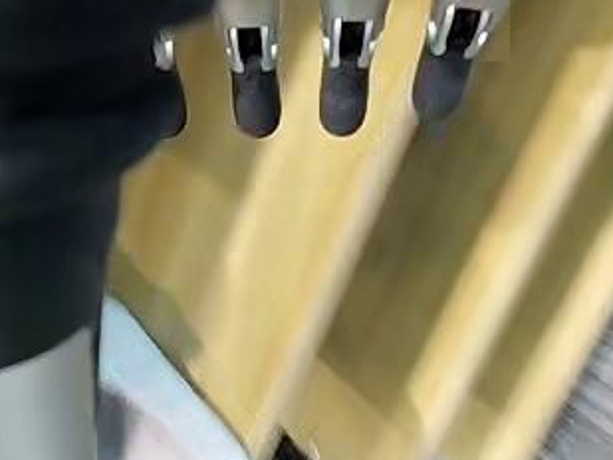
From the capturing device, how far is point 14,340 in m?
0.053

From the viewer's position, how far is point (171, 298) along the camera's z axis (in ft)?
1.344

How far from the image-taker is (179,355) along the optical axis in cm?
38.8

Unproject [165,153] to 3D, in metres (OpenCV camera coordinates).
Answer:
(-0.101, -0.055, 0.441)

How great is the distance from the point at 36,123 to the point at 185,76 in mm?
408

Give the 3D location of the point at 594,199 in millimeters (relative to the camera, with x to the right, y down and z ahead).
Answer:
(253, -26, 592)

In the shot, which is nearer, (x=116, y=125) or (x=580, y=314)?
(x=116, y=125)

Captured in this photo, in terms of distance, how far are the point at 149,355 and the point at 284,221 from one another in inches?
4.75

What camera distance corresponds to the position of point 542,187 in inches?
17.42

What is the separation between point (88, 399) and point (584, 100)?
1.423 feet

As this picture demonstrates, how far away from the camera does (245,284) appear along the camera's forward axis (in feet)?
1.191

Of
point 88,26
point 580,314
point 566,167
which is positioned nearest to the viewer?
point 88,26

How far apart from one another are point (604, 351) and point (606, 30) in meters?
0.357

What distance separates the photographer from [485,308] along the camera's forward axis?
453mm

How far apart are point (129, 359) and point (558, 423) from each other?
49.5 cm

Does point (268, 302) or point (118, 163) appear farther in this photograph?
point (268, 302)

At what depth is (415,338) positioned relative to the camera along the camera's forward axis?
47.5cm

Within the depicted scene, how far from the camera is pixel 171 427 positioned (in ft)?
1.094

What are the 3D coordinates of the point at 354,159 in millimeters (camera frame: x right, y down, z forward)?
(24, -36, 324)

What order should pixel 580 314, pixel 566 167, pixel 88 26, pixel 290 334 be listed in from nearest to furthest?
1. pixel 88 26
2. pixel 290 334
3. pixel 566 167
4. pixel 580 314

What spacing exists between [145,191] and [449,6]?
0.343 m

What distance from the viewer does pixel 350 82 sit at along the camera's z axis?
17.6 cm
